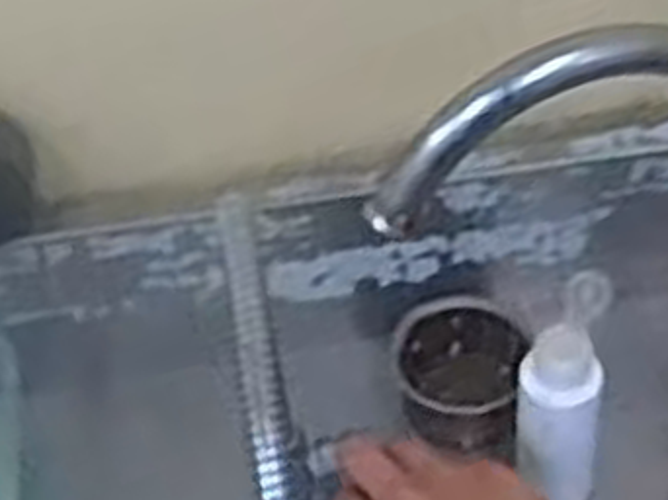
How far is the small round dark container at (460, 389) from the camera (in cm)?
80.6
